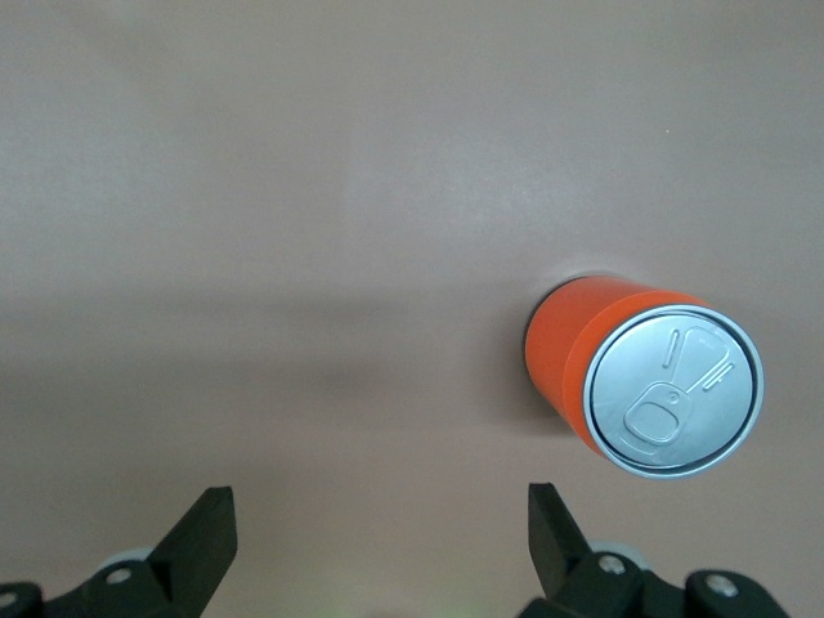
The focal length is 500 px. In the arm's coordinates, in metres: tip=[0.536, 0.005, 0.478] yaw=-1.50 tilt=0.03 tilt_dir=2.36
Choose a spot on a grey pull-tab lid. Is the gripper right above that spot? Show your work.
Grey pull-tab lid: pixel (671, 390)
Where the gripper would land: (411, 306)
Gap right in the image: about 0.236 m
Gap up in the image: about -0.052 m
Image right, in the arm's axes = (cos(yaw), sin(yaw)) = (cos(-1.50), sin(-1.50)) = (0.071, -0.997)
Image up, in the arm's axes = (-sin(yaw), cos(yaw)) = (0.997, 0.071)
Move = gap right * image right + gap up * image up = 0.236 * (0.071, -0.997) + (-0.052) * (0.997, 0.071) = (-0.035, -0.239) m
Goal = tip + move = (0.536, 0.005) + (-0.035, -0.239) = (0.501, -0.234) m
Length of the move = sqrt((-0.035)^2 + (-0.239)^2) = 0.242 m
Lined up (within 0.02 m)? 0.242 >= 0.02, so no
